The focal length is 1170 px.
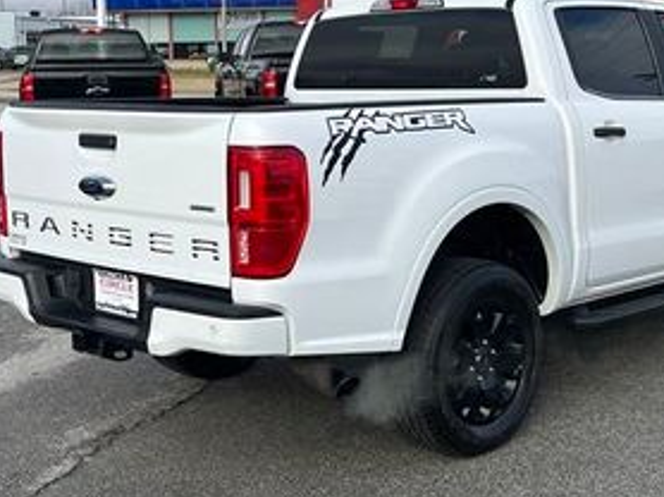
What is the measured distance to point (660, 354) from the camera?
6.30 metres

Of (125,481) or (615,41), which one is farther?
(615,41)

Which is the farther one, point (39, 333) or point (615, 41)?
point (39, 333)

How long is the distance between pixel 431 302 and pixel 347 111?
87 cm

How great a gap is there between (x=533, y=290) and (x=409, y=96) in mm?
1196

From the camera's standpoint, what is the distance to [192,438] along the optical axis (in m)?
5.02

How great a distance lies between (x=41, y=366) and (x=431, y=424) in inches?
98.6

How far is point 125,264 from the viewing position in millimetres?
4489

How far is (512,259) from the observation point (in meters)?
5.09

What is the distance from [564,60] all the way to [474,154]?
984 millimetres

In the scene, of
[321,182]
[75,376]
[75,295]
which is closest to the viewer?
[321,182]

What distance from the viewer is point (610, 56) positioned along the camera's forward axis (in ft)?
18.2

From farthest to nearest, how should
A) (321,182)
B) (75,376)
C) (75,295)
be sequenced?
(75,376) → (75,295) → (321,182)

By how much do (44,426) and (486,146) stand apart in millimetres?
2309

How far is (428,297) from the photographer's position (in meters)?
4.51

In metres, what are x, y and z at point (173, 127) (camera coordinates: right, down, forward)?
(-0.56, -0.43, 4.15)

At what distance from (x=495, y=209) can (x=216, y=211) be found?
4.31 ft

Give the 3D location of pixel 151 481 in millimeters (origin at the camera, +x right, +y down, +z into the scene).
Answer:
(-699, 900, 4556)

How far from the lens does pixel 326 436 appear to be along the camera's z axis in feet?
16.5

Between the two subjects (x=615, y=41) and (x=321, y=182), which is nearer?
(x=321, y=182)

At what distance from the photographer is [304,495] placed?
4.41m

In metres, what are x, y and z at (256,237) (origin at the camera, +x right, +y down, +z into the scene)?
(-0.25, -0.04, 3.96)

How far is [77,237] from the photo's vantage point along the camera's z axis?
4.71m
